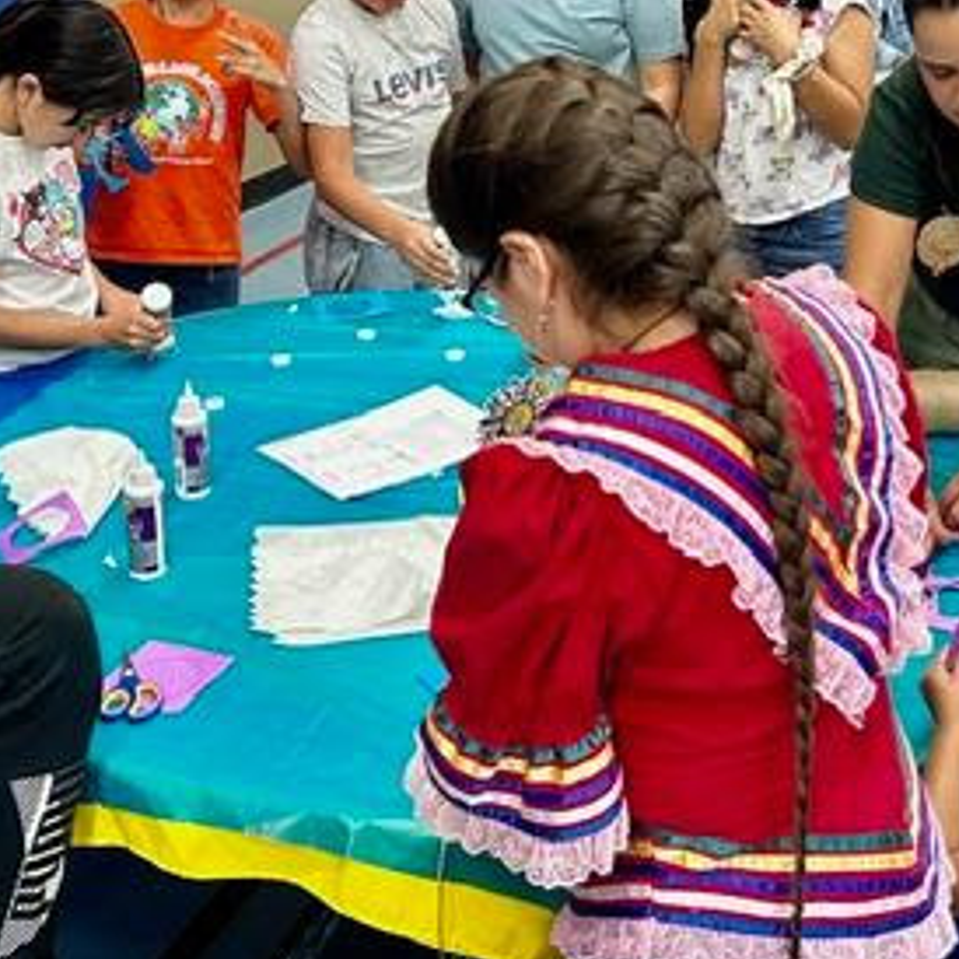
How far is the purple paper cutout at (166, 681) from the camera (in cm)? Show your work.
Opposite edges: (106, 676), (222, 675)
Actual size ≈ 13.3 cm
Size in pixels = sqrt((222 - 106)^2 + (676 - 675)^2) = 116 px
Focal length ≈ 1640 px
Depth = focal length * actual size / size in pixels = 1640 * 13.3 / 116 = 188.0 cm
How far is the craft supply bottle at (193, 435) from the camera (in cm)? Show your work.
Opposite edges: (191, 384), (190, 500)
Actual size ≈ 16.5 cm
Size in pixels = sqrt((191 - 190)^2 + (500 - 384)^2) = 116 px
Depth = focal length * actual size / size in pixels = 1640 * 16.5 / 116 = 233.3 cm
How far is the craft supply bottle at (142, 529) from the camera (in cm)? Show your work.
Opposite edges: (142, 464), (147, 580)
Actual size ≈ 15.0 cm
Size in pixels = sqrt((147 - 142)^2 + (580 - 464)^2) = 116 px
Depth = focal length * actual size / size in pixels = 1640 * 15.0 / 116 = 212.1 cm
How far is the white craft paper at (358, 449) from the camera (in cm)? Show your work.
Opposite edges: (297, 476), (485, 411)
Actual size ≈ 30.1 cm
Size in pixels = sqrt((485 - 297)^2 + (476 - 411)^2) = 199 px
Depth = focal length * actual size / size in pixels = 1640 * 30.1 / 199 = 248.1 cm
